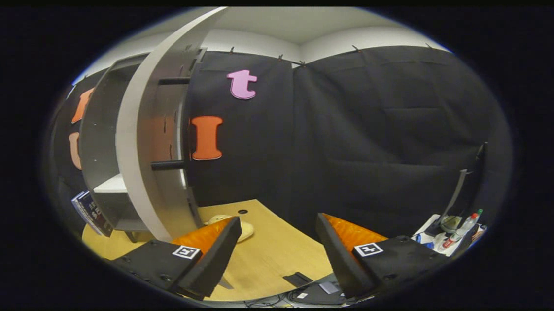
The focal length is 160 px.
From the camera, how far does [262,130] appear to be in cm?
112.5

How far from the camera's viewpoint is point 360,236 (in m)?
0.093

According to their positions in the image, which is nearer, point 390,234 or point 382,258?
point 382,258

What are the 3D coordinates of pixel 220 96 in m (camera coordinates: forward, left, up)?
(0.978, 0.379, 0.459)

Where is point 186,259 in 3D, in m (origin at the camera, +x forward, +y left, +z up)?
(0.060, 0.051, -0.065)

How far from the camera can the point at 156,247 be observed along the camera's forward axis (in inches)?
2.48

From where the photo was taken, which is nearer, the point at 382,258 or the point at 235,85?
the point at 382,258

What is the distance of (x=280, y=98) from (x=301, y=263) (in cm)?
121.3

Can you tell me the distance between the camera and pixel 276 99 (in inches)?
46.53

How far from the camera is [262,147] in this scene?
44.41 inches

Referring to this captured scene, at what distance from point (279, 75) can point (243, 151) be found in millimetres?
794

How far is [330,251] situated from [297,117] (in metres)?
1.238

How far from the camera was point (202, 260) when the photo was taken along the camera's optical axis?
0.068 metres

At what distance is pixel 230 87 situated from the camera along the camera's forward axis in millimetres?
1010

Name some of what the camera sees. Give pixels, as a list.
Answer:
- cabinet (103,143)
- dark handle bar (168,165)
- white shelf (112,184)
- wooden table (275,256)

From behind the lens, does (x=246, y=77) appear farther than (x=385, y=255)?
Yes

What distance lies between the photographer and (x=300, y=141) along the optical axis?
1228 millimetres

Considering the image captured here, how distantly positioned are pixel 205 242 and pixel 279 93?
1.276m
